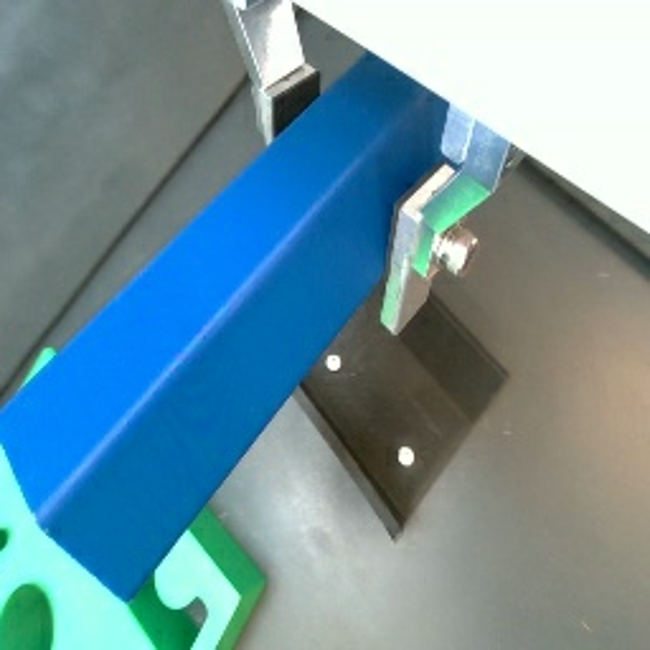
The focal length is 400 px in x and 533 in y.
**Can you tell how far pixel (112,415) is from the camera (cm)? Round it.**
Approx. 9 centimeters.

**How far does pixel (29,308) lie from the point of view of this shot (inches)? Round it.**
Approx. 15 inches.

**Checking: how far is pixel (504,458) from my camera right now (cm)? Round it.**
Approx. 28 centimeters.

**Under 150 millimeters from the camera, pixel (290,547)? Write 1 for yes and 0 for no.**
0

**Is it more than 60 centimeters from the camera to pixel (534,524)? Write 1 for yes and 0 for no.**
0

